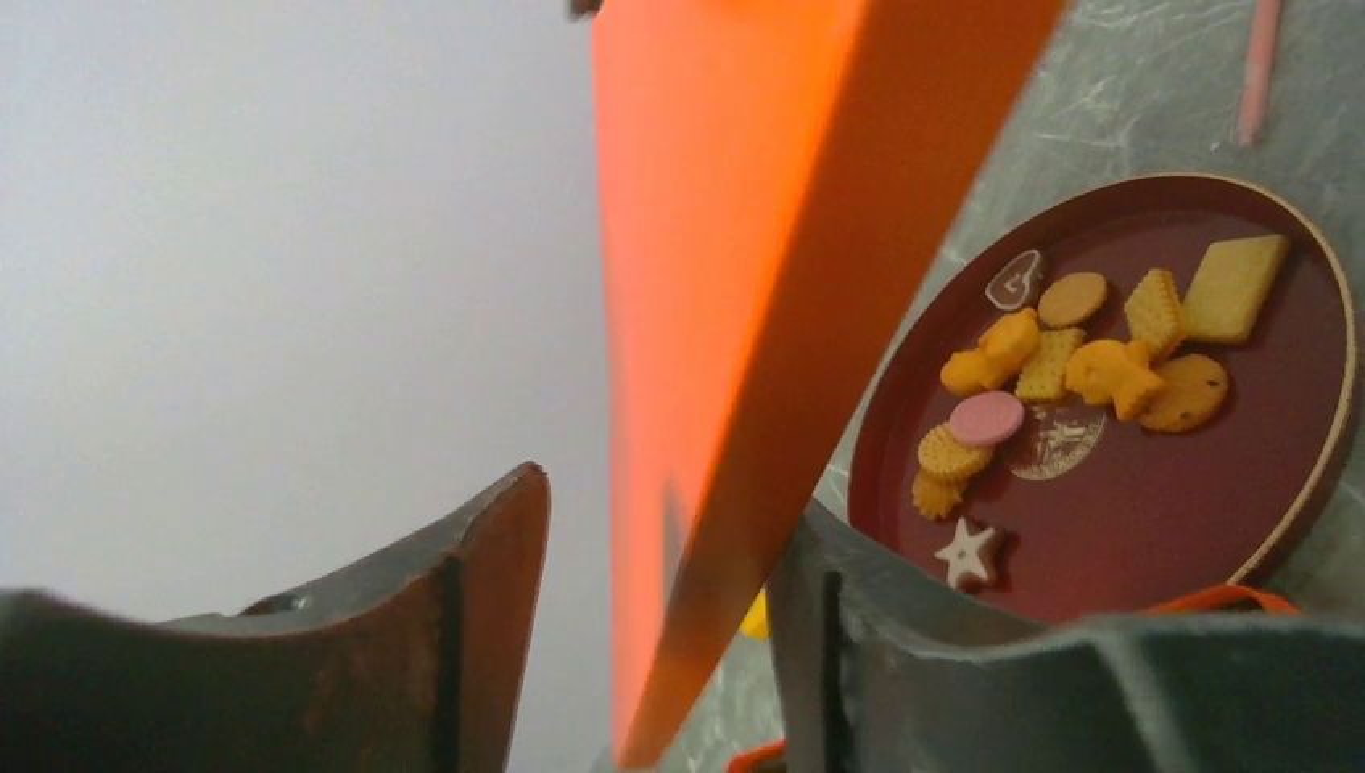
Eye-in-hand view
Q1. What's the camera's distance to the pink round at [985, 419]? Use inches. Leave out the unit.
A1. 16.9

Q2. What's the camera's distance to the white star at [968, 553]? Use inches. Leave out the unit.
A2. 15.8

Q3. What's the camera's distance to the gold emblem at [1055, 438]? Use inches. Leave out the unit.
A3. 15.6

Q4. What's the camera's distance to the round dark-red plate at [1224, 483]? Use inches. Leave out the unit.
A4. 12.0

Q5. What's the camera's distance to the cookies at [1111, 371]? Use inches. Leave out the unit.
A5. 14.2

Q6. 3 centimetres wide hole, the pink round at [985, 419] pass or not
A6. no

